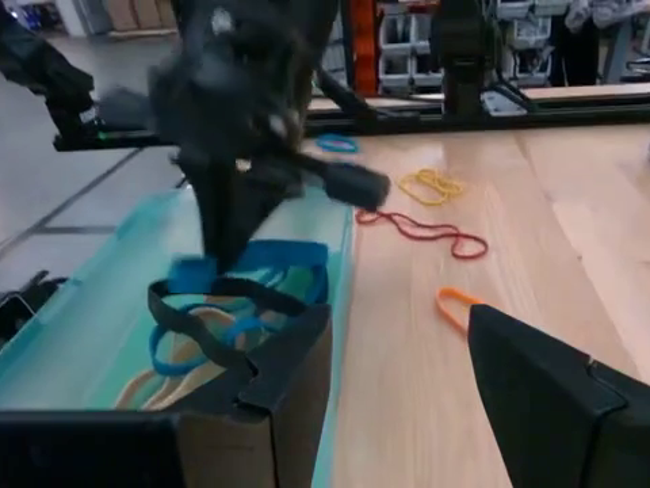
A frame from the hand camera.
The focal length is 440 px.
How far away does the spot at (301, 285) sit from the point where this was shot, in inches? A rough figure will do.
It's 14 inches away.

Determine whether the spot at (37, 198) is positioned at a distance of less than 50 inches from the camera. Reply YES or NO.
NO

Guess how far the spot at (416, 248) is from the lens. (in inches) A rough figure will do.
15 inches, roughly.

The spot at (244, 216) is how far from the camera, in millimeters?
Roughly 278 millimeters from the viewpoint.

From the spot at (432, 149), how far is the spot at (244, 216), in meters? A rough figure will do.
0.36 meters

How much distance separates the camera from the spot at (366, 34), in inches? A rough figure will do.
Roughly 89 inches.

